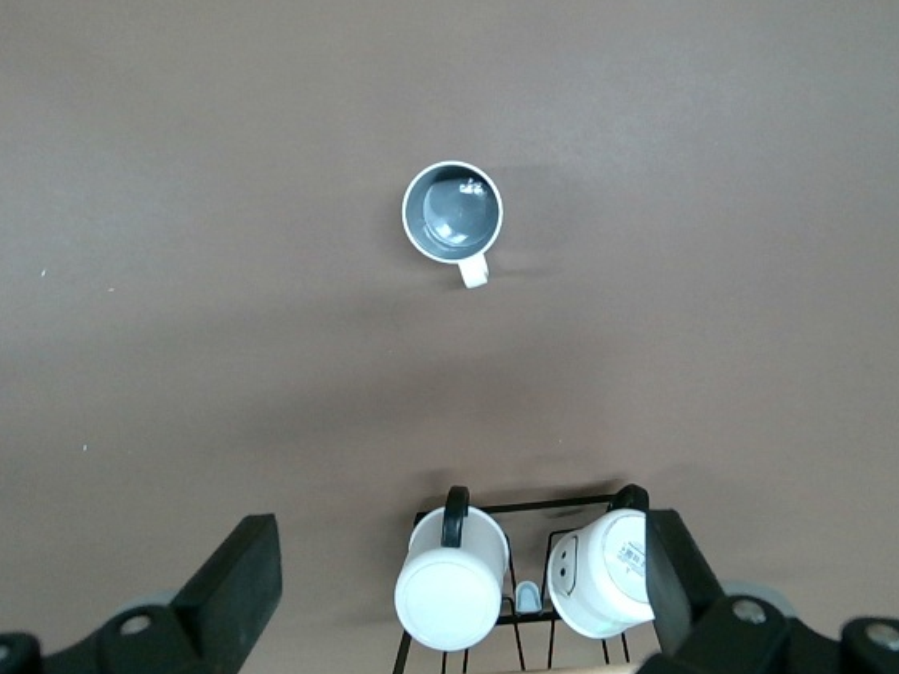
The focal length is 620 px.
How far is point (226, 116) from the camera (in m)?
0.582
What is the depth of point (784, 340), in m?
0.608
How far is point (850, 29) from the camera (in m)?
0.558
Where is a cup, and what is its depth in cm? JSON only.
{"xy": [447, 591], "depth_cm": 49.9}
